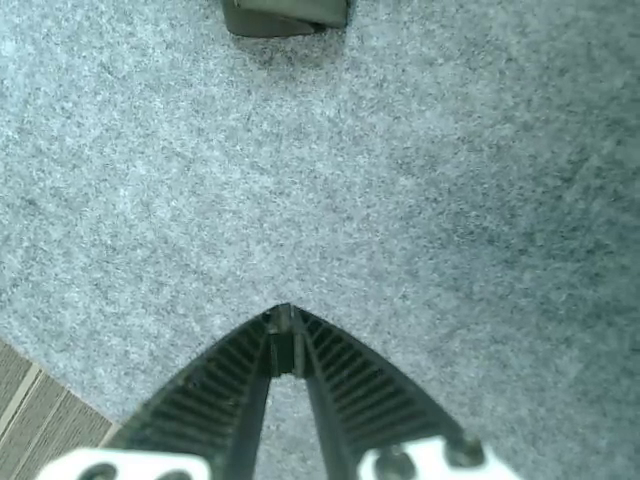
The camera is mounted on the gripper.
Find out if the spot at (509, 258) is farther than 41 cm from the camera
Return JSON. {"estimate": false}
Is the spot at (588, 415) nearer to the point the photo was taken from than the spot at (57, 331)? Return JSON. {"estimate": true}
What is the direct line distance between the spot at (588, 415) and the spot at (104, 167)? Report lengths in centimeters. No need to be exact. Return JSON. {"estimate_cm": 26}
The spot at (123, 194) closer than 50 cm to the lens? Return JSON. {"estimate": true}
